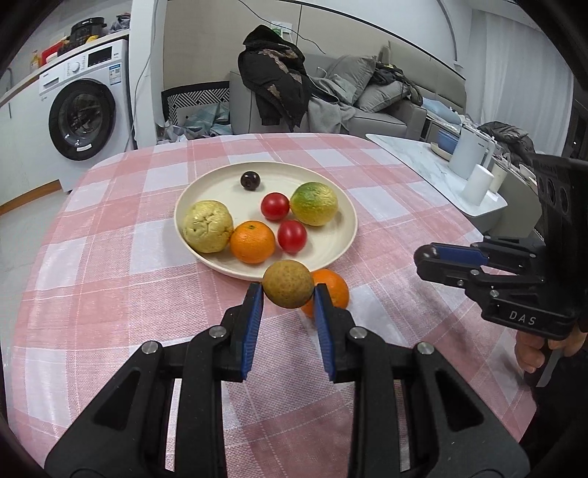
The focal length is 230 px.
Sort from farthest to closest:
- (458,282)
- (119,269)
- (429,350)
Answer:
(119,269) > (458,282) > (429,350)

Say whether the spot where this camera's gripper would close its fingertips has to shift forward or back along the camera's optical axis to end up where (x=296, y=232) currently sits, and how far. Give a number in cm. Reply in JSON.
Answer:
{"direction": "forward", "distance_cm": 11.2}

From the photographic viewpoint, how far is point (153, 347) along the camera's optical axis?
2.51 inches

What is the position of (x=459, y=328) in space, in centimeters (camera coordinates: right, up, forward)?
(20.6, -11.7, 19.4)

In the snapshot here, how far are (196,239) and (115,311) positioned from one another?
4.73 inches

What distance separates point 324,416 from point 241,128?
1.51 meters

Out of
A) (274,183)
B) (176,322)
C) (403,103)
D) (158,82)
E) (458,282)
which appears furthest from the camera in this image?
(403,103)

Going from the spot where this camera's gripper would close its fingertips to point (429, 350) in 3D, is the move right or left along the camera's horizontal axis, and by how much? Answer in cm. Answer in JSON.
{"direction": "right", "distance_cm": 5.1}

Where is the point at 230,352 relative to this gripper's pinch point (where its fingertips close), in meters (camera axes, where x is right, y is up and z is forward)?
(-0.021, -0.009, -0.059)

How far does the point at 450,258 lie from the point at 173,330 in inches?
10.72

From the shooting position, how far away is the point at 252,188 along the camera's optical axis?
1.092 feet

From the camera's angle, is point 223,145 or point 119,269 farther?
point 223,145

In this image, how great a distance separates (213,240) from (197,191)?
0.12 metres

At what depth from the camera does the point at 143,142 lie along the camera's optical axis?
1073 millimetres

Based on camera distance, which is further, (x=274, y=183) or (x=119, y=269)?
(x=274, y=183)

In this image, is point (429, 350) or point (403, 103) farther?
point (403, 103)

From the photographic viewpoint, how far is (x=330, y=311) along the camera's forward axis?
95 mm

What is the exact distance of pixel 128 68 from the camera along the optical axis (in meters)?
0.76

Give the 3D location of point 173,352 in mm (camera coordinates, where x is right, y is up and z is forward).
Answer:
(-44, -47, 70)

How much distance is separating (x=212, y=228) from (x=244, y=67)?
1224 mm

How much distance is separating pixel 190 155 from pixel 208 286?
32.2 cm

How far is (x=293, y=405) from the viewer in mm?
140

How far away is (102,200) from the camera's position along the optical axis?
291 millimetres

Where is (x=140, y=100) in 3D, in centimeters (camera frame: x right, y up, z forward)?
(-82.7, 73.6, 91.4)

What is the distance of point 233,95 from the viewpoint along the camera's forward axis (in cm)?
157.2

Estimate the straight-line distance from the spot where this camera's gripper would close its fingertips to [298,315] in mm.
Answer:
87

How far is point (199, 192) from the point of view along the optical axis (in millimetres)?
301
